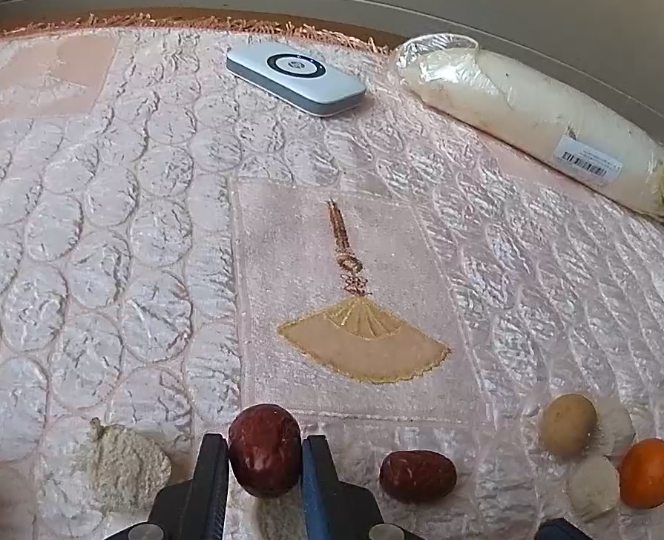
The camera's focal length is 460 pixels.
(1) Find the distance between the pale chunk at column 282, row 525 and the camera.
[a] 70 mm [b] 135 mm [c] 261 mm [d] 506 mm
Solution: b
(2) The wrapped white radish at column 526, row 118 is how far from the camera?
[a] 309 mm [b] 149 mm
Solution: a
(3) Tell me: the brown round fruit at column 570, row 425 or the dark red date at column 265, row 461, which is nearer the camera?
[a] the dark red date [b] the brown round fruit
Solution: a
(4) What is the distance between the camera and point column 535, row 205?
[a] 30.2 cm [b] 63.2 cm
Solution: a
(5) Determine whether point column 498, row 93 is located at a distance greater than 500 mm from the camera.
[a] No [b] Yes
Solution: a
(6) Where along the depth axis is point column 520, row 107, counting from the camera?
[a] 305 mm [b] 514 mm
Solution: a
